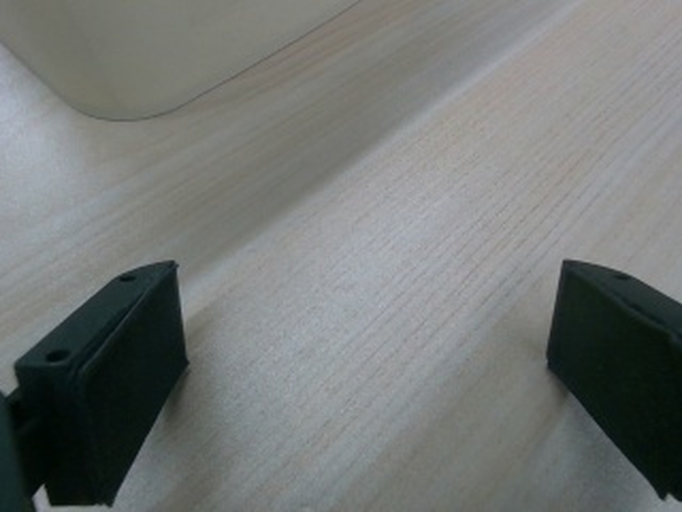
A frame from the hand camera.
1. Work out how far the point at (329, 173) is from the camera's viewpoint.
5.1in
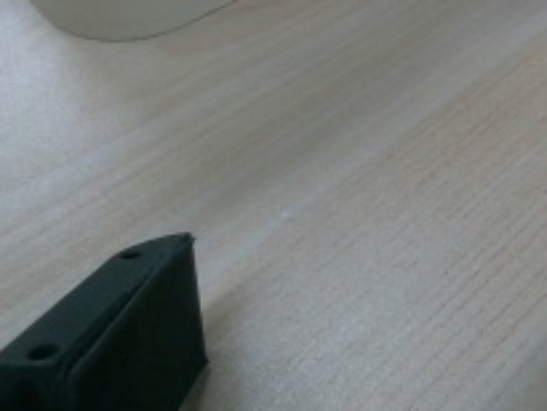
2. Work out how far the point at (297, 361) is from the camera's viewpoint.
4.1in
